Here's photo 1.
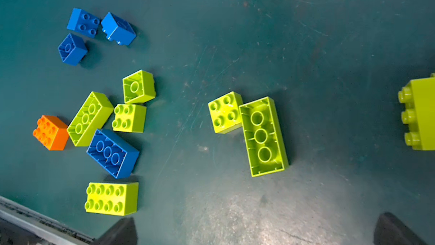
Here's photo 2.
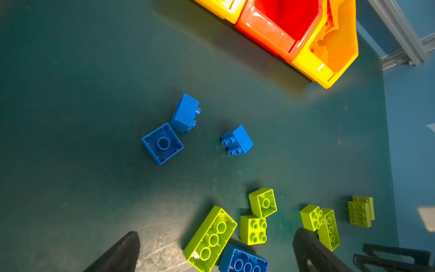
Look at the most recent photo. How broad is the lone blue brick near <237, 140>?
35mm.
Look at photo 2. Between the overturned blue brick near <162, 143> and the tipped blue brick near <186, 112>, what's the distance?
41mm.
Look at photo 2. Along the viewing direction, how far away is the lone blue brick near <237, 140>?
197mm.
